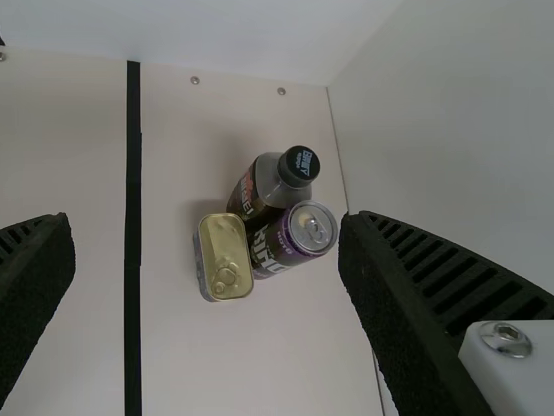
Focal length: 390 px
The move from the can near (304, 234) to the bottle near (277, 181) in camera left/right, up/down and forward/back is 23 mm left, 52 mm up and 26 mm forward.
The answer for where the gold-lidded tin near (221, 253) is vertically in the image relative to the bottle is down.
